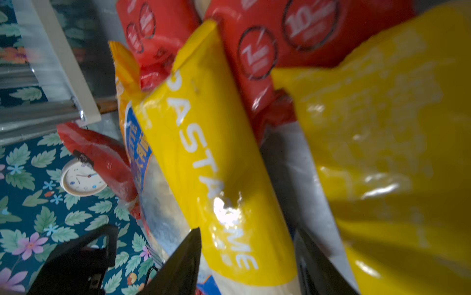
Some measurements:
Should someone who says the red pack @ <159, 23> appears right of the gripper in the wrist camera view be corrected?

Yes

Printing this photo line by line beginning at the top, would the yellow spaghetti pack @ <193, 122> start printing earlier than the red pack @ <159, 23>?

No

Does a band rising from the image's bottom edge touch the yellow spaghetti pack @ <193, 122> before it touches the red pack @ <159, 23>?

Yes

